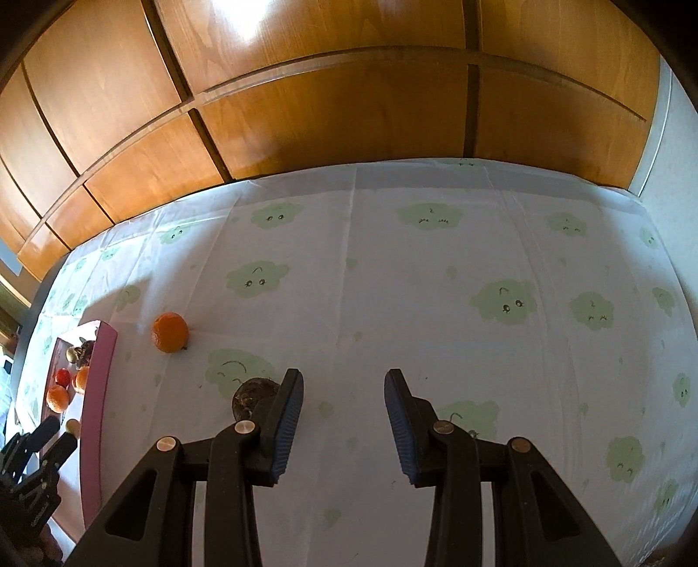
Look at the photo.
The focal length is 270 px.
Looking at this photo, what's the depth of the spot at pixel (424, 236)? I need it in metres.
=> Approximately 0.249m.
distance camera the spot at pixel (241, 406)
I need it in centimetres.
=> It's 16.9cm away.
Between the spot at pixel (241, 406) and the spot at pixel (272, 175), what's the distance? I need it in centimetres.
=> Roughly 32.5cm in a straight line.
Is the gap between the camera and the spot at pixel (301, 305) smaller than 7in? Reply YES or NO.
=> NO
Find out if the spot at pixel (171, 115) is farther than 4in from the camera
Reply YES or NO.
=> YES
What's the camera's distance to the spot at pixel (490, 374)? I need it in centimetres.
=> Its depth is about 17.4cm.
